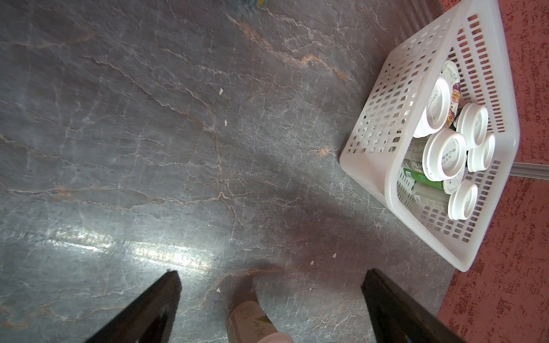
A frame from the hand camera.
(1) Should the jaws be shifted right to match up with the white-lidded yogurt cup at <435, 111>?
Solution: yes
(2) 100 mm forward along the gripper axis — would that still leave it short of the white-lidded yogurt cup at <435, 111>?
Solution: yes
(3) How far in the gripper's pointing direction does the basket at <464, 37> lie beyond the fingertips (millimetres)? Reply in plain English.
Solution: Depth-wise, along the approach, the basket at <464, 37> lies in front of the fingers by 242 mm.
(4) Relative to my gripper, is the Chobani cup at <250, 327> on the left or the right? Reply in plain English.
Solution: The lateral correction needed for the Chobani cup at <250, 327> is to the left.
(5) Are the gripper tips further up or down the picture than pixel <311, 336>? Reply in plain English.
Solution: In the picture, the gripper tips appear further up.
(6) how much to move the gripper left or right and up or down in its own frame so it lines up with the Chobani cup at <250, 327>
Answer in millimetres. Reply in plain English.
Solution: The alignment correction needed for the Chobani cup at <250, 327> in gripper coordinates is 23 mm left and 150 mm down.
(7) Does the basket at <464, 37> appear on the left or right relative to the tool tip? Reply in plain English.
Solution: Horizontally, the basket at <464, 37> is offset from the gripper to the right.
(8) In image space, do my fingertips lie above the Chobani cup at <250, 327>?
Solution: Yes.
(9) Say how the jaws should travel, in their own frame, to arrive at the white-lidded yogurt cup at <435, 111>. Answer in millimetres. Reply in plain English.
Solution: The fingertips will meet the white-lidded yogurt cup at <435, 111> after a gripper-frame move of 214 mm right, 39 mm up and 195 mm forward.
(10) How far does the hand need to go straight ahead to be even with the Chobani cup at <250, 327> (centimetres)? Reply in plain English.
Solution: Only counting the approach direction, the Chobani cup at <250, 327> is forward of the fingertip plane by 5.2 cm.
